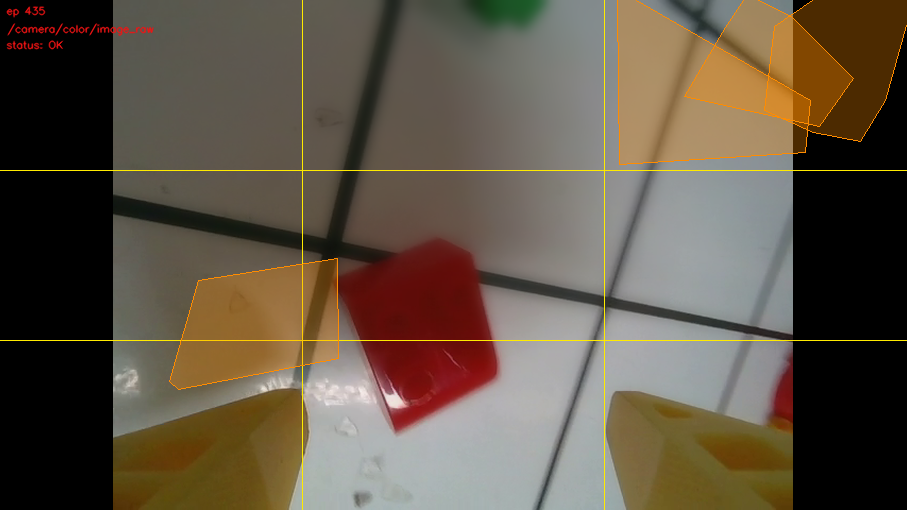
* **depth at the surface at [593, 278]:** 5.7 in
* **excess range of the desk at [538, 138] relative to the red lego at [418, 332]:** 1.0 in
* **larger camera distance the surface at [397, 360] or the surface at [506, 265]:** The surface at [506, 265]
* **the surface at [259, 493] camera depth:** 2.9 in
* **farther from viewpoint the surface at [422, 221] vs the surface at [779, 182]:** The surface at [779, 182]
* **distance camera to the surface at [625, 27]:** 5.0 in
